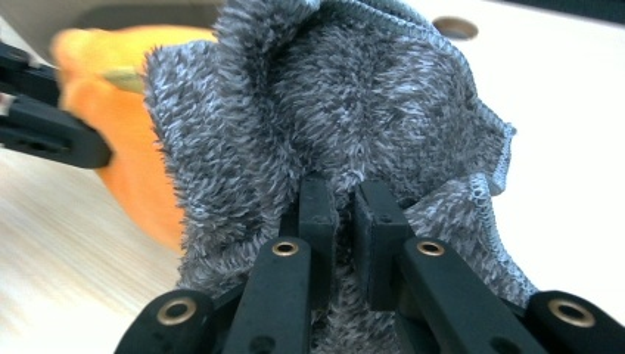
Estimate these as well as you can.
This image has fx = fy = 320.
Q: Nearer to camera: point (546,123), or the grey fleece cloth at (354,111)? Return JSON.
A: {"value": "grey fleece cloth at (354,111)"}
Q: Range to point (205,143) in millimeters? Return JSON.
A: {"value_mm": 94}
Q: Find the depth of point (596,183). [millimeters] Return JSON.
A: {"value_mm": 225}
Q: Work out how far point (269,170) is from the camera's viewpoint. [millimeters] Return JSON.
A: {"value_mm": 93}
